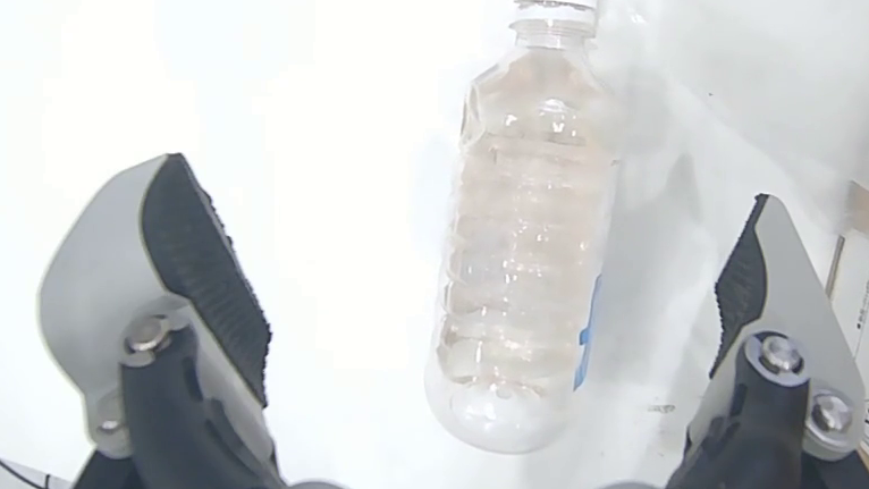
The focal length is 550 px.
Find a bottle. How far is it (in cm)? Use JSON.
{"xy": [539, 120], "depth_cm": 18.0}
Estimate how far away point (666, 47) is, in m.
0.229
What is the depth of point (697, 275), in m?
0.249
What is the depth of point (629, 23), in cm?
22.7
